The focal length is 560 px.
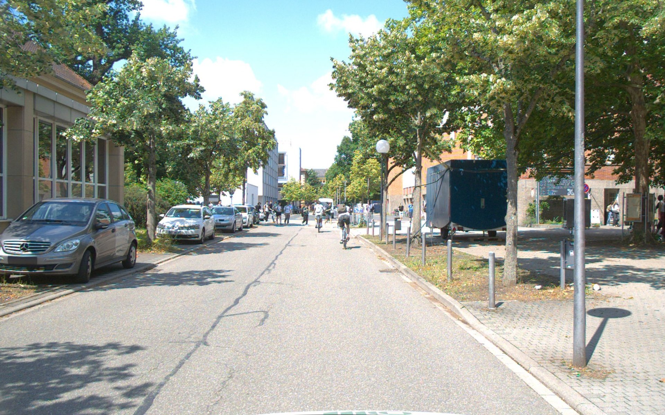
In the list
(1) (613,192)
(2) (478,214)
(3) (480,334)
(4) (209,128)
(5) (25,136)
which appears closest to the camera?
(3) (480,334)

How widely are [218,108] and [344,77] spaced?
11010 millimetres

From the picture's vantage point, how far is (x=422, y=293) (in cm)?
995

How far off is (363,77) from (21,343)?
1393 cm

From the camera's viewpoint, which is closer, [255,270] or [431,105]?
[255,270]

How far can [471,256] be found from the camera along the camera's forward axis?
1484 centimetres

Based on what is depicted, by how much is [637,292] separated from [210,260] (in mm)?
11086

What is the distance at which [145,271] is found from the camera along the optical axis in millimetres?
13468

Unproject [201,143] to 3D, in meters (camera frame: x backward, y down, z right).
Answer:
(-26.07, -2.71, -6.35)

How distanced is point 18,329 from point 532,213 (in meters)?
35.7

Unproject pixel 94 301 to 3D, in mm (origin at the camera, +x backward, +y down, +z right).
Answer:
(-8987, 1490, -3917)

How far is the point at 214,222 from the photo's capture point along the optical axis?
81.2ft

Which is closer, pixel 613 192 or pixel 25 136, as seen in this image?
pixel 25 136

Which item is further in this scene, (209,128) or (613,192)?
(613,192)

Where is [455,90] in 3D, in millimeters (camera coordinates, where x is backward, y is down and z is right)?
(-17697, -3420, 3715)

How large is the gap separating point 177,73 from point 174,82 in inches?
13.0

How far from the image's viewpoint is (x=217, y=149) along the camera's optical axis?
27603mm

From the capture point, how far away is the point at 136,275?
12637 millimetres

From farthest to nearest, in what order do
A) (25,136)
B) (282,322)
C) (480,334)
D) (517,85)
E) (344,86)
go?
(344,86) → (25,136) → (517,85) → (282,322) → (480,334)

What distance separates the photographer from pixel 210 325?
7.04 metres

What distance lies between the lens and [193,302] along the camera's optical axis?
8817 mm

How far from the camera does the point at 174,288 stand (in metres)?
10.4

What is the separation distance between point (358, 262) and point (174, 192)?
2235 centimetres
